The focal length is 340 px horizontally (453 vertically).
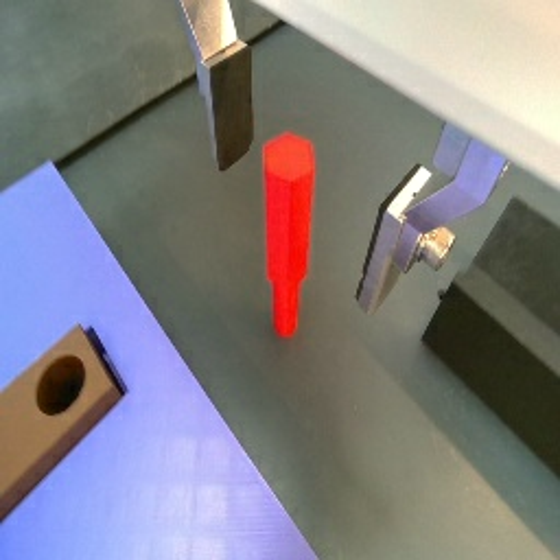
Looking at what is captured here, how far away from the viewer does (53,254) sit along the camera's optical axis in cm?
17.7

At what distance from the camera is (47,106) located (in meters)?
0.271

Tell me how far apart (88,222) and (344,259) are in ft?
0.526

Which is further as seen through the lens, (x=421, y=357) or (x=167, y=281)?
(x=167, y=281)

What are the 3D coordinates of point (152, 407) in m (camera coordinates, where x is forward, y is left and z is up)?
(0.141, 0.050, -0.039)

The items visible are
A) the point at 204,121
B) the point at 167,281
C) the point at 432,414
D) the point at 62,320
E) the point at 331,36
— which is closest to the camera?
the point at 331,36

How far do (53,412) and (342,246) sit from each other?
0.605 feet

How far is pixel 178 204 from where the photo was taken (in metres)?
0.264

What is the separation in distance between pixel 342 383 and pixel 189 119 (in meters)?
0.224

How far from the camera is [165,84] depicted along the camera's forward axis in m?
0.317

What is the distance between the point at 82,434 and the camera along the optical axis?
13.4 centimetres

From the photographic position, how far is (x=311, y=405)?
19.5cm

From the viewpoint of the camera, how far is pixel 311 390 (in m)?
0.199

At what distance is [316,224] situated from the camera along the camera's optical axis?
0.254m

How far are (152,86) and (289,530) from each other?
0.984ft

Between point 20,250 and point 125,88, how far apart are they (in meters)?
0.168

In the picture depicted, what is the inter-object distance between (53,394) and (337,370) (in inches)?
5.69

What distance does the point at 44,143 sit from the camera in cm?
27.3

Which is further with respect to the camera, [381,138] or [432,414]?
[381,138]

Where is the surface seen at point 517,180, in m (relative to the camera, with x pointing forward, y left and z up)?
(0.271, -0.195, 0.061)

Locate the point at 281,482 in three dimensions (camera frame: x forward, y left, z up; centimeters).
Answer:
(17.8, -0.4, -7.8)

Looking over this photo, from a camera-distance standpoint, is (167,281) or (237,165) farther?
(237,165)

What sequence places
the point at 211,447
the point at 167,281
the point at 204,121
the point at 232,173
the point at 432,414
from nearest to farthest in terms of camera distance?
the point at 211,447, the point at 432,414, the point at 167,281, the point at 232,173, the point at 204,121
